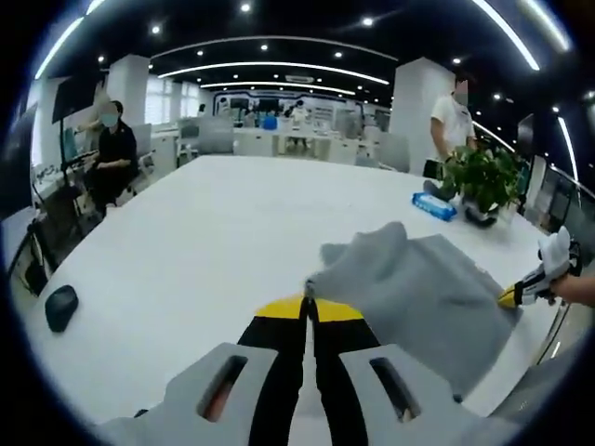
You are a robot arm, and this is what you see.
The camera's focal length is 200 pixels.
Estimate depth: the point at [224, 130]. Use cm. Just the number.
206.4
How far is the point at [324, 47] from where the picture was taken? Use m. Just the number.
3.103
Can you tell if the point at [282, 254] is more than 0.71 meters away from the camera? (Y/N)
N
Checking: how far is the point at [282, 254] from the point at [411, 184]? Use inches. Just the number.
33.9
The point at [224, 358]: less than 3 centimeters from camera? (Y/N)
N
